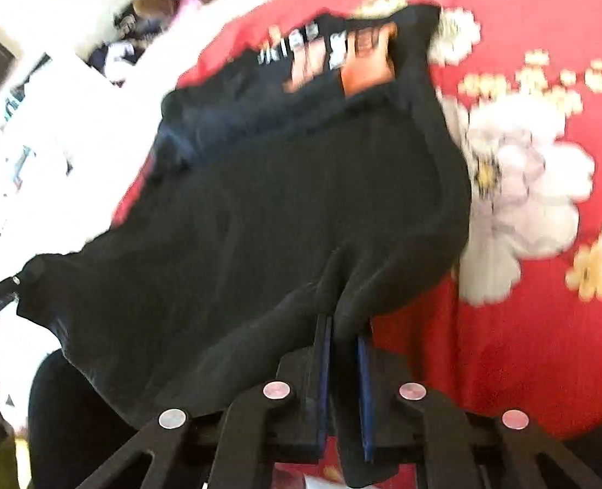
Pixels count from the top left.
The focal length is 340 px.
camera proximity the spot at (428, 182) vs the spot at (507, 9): spot at (428, 182)
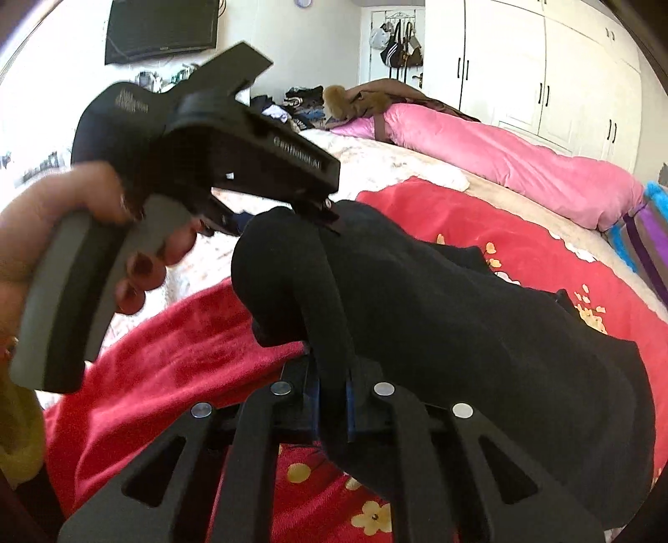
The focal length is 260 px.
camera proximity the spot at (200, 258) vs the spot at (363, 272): spot at (363, 272)
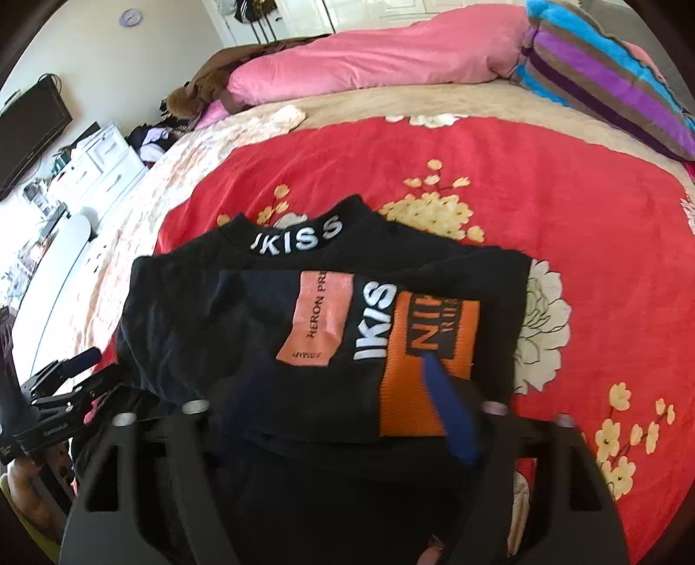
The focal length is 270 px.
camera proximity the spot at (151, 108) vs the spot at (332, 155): spot at (332, 155)
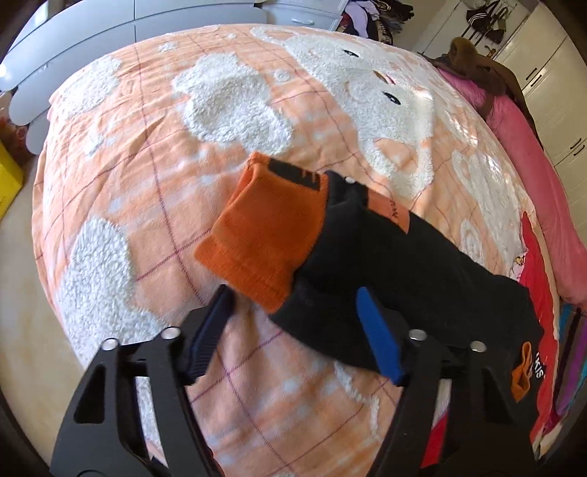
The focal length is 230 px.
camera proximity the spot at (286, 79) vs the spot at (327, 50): spot at (286, 79)
